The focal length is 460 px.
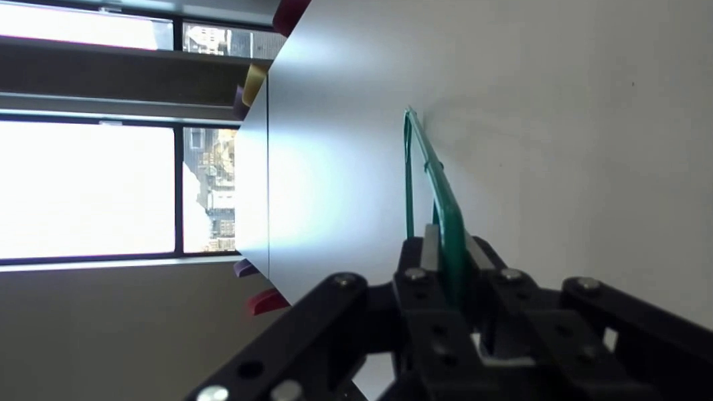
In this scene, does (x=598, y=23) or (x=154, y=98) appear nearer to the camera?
(x=598, y=23)

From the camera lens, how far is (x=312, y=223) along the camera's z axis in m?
1.019

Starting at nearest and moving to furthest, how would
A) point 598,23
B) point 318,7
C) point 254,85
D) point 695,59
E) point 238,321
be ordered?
point 695,59 < point 598,23 < point 318,7 < point 254,85 < point 238,321

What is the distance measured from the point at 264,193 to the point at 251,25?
7.725 feet

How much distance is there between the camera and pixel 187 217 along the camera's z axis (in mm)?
3520

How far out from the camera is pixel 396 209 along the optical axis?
59.3 centimetres

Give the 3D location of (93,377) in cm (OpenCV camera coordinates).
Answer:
(-181.7, 122.7, 315.5)

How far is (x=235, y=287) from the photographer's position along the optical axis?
346.1 cm

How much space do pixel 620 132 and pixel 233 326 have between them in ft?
11.495

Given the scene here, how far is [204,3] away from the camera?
3252 millimetres

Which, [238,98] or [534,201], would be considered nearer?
[534,201]

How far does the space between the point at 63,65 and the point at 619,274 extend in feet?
11.435

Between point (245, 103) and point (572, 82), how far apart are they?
2.065m

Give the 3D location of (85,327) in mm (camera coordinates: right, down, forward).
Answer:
(-1862, 870, 3134)

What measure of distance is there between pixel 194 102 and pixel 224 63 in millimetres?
385

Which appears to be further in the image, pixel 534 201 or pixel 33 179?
pixel 33 179

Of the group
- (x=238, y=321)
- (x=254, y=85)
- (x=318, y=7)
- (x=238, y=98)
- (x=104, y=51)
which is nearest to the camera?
(x=318, y=7)

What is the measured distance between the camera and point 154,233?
344.7 centimetres

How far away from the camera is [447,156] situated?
0.474 m

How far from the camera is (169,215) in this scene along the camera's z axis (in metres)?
3.476

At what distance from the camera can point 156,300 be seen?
3.285 metres

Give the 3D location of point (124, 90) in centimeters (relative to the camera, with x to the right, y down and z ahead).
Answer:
(-159.5, -76.1, 313.8)

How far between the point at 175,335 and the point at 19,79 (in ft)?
6.592
